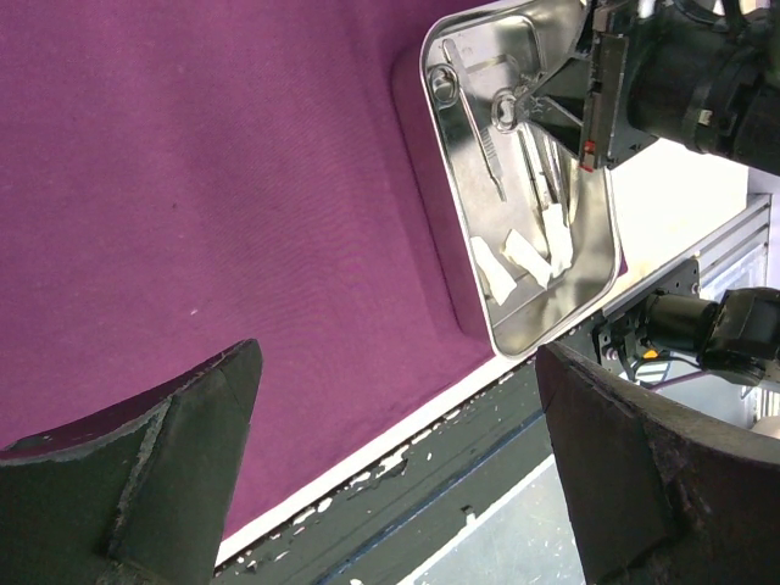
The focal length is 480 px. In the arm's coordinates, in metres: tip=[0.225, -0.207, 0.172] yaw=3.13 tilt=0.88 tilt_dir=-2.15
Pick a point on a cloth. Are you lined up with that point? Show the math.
Cloth: at (210, 191)
Where the gripper would land if lowered vertically: (256, 289)
Offset right in the picture ~ -0.023 m
Offset up in the picture ~ 0.057 m
Picture right, in the arm's axes = (cos(yaw), sin(yaw)) = (cos(3.13), sin(3.13)) = (-1.000, 0.012)
Picture up, in the arm's axes = (-sin(yaw), cos(yaw)) = (-0.012, -1.000)
Move = offset right * picture right + offset up * picture up = -0.023 * (-1.000, 0.012) + 0.057 * (-0.012, -1.000) = (0.022, -0.057) m
Goal = tip + move = (0.225, -0.207) + (0.022, -0.057) = (0.247, -0.264) m
Distance to move = sqrt(0.022**2 + (-0.057)**2) = 0.061 m
Lined up (within 0.02 m)? 0.061 >= 0.02, so no
